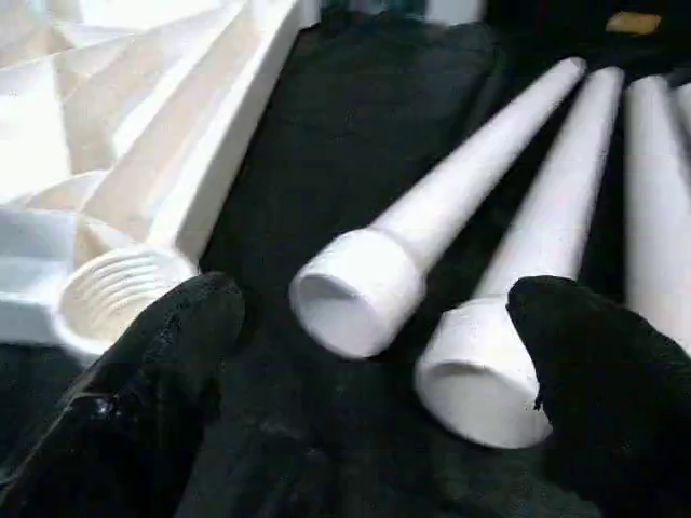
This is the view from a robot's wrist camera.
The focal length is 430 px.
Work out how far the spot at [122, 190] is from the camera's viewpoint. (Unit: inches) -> 9.1 in
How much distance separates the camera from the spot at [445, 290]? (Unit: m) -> 0.217 m
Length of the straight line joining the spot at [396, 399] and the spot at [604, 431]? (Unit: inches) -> 4.2 in
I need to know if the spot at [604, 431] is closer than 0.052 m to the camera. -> nope
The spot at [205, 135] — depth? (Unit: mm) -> 261 mm
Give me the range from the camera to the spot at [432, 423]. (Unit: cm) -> 16.5 cm
